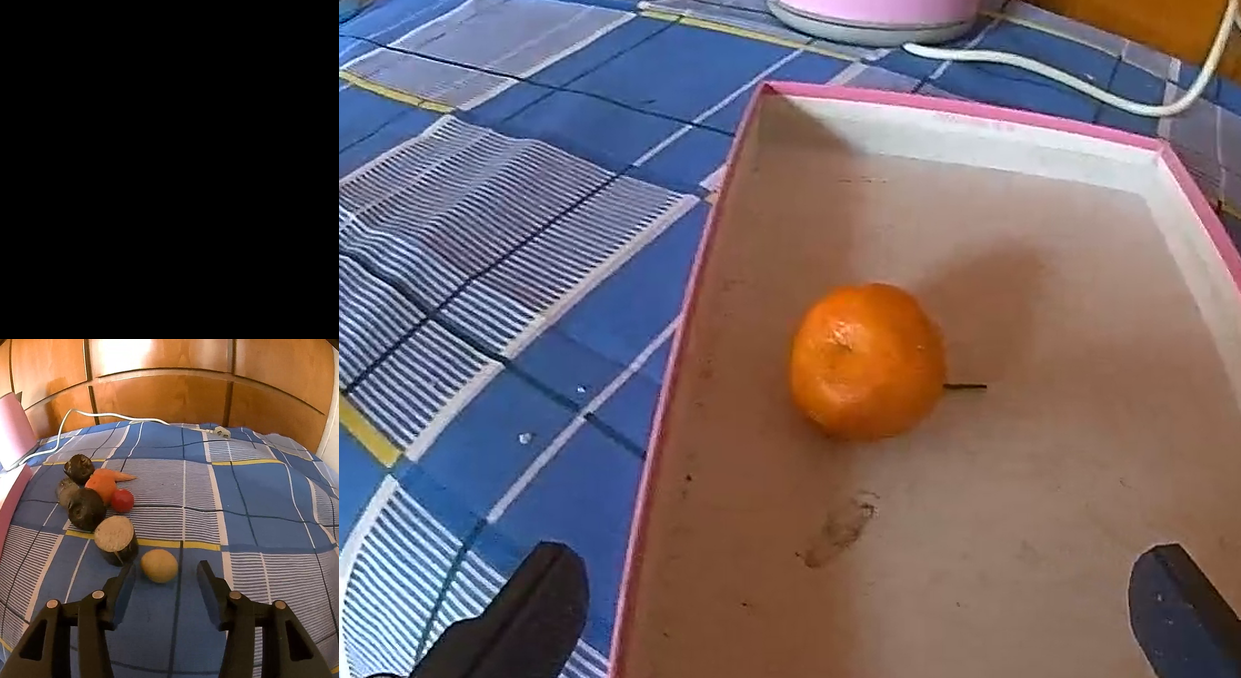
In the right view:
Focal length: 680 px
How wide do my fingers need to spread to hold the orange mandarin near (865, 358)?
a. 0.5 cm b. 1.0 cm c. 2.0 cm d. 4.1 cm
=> d. 4.1 cm
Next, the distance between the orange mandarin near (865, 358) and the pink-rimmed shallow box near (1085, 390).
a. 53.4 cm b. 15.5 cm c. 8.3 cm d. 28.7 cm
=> c. 8.3 cm
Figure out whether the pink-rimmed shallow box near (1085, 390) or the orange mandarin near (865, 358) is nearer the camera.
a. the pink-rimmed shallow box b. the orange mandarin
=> b. the orange mandarin
